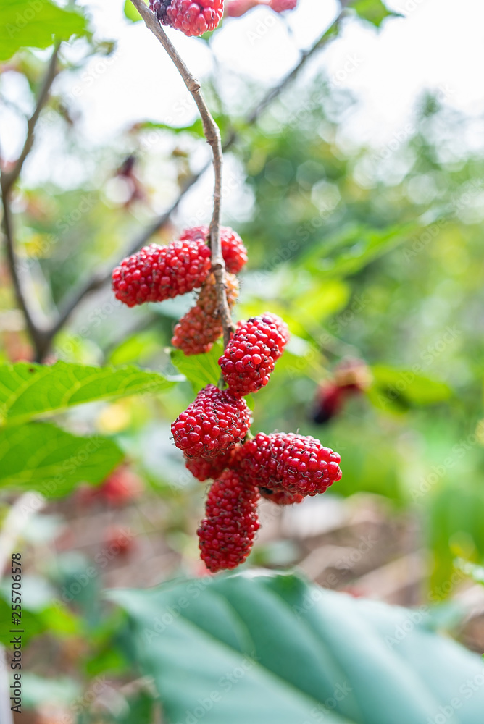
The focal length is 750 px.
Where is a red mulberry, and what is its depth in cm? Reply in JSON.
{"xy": [288, 462], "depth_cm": 16.6}
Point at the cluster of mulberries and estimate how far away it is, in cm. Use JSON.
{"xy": [225, 408], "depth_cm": 16.5}
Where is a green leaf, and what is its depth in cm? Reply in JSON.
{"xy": [353, 248], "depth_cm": 32.8}
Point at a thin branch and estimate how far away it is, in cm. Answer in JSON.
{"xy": [193, 179], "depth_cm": 29.6}
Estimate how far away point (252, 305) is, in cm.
30.4
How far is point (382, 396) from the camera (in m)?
0.366
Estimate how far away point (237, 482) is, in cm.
17.8
